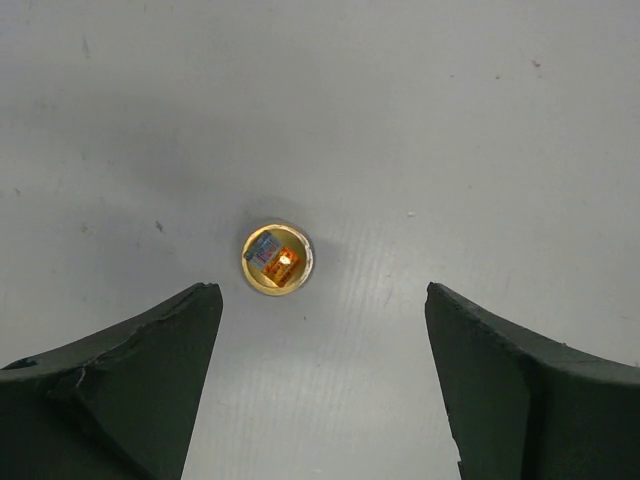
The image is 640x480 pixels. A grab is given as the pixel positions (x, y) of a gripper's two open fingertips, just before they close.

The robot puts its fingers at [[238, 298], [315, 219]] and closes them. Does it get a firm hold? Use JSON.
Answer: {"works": true}

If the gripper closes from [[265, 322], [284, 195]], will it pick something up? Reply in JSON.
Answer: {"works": true}

